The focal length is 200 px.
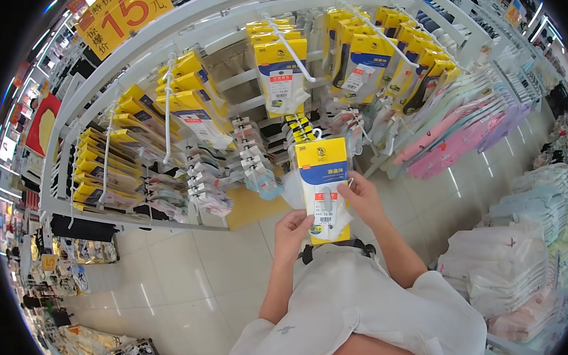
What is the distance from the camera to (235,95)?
618 millimetres

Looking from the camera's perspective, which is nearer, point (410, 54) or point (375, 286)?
point (375, 286)

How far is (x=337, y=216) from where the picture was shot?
401 mm

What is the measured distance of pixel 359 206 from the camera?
0.36 meters

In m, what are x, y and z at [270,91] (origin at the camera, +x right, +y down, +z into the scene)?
(-0.031, -0.189, 0.409)

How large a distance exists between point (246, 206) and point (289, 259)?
127.0 cm

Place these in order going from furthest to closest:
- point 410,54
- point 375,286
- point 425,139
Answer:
point 425,139 → point 410,54 → point 375,286

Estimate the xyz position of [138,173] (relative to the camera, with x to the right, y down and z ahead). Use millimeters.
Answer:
(-484, -18, 531)

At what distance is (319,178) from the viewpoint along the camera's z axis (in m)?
0.37

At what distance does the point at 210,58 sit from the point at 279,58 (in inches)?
10.78

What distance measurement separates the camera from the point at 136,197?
0.51 meters

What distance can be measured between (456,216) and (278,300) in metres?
1.95

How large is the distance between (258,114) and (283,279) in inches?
24.47

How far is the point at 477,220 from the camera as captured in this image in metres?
1.46

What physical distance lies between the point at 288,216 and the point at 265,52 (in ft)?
1.07

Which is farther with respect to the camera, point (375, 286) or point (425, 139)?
point (425, 139)

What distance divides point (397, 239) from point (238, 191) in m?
1.45

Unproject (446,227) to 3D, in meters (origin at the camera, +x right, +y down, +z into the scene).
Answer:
(1.499, 0.454, 1.342)

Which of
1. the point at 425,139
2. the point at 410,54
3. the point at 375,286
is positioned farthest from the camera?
the point at 425,139

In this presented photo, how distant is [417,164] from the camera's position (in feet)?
2.84

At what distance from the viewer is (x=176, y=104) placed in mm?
309

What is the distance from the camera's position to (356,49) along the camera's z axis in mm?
324
